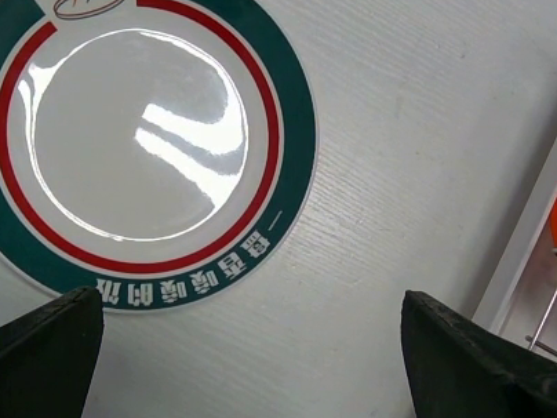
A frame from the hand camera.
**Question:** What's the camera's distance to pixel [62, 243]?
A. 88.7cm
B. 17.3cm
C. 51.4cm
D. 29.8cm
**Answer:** D. 29.8cm

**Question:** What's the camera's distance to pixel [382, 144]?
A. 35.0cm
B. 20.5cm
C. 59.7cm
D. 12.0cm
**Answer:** A. 35.0cm

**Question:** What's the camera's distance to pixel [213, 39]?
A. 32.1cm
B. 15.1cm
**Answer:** A. 32.1cm

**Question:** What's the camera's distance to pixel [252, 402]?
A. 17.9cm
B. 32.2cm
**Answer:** B. 32.2cm

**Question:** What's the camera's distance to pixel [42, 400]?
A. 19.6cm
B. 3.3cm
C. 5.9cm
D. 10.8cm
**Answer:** D. 10.8cm

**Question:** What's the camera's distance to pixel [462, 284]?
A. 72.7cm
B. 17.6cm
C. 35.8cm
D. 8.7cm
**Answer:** C. 35.8cm

